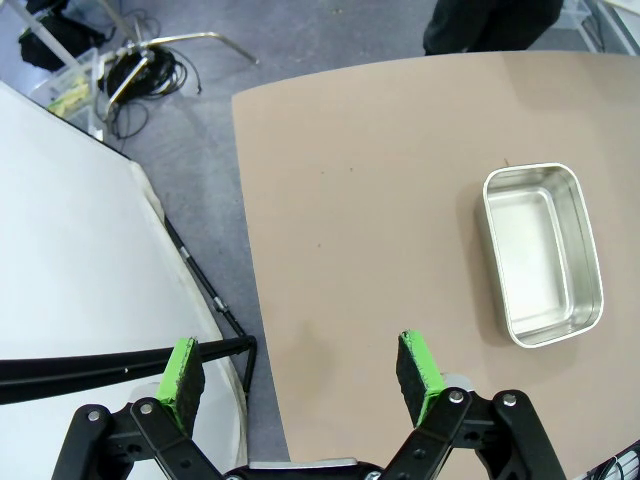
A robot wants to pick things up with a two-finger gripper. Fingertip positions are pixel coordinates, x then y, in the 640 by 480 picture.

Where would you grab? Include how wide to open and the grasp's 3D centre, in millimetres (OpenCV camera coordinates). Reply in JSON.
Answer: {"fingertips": [[467, 245], [502, 244]], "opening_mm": 42, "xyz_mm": [188, -4, 366]}

